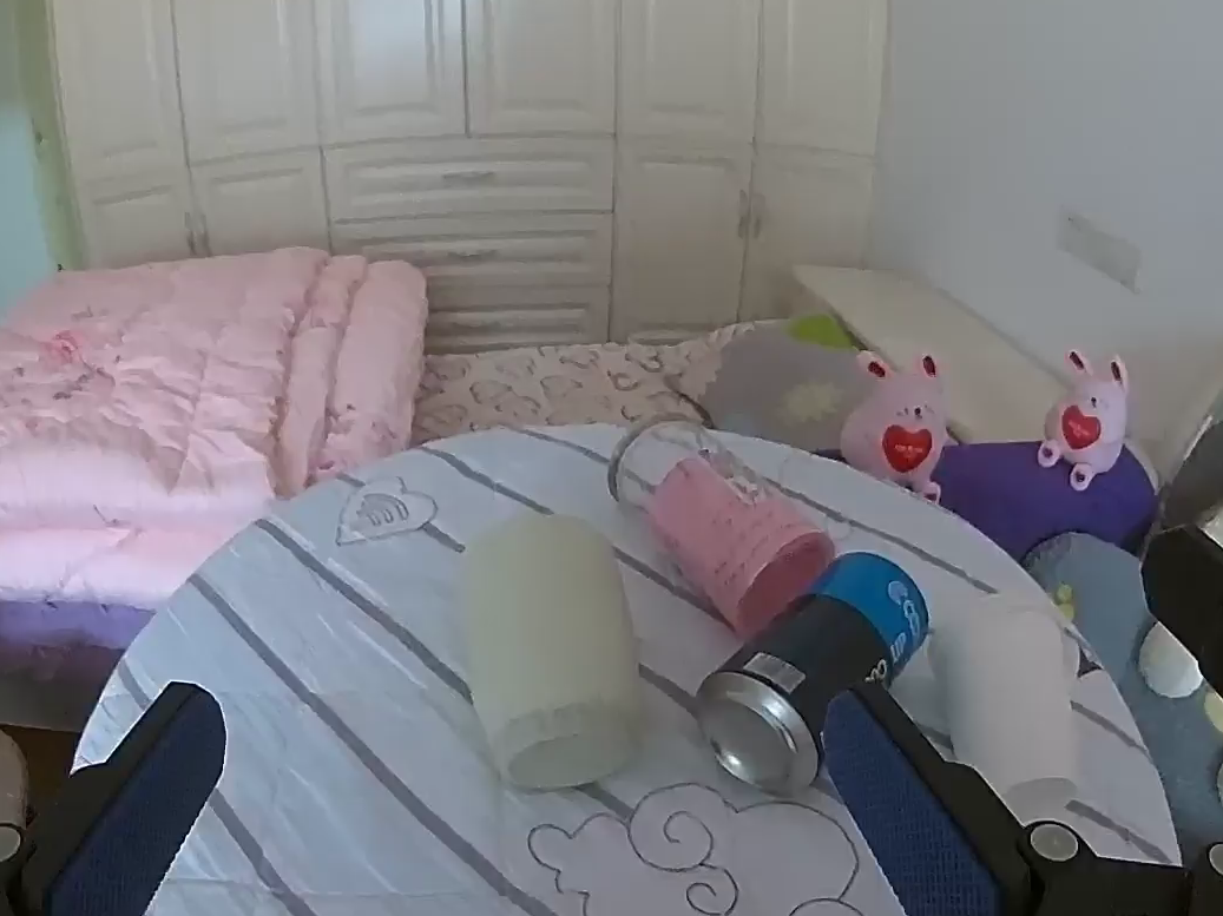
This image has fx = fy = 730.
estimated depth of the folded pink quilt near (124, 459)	792 millimeters
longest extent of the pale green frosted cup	119 millimeters
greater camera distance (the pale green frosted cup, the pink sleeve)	the pink sleeve
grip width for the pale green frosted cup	72 millimeters
